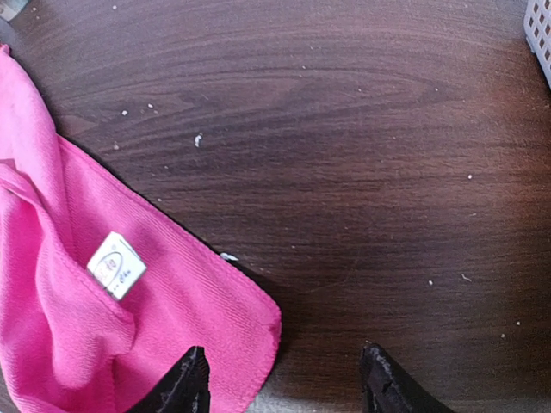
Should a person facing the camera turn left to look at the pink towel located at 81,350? no
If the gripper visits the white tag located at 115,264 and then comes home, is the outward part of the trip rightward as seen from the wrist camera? no
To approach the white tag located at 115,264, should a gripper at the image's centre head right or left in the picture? left
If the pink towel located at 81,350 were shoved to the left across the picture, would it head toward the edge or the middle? the edge
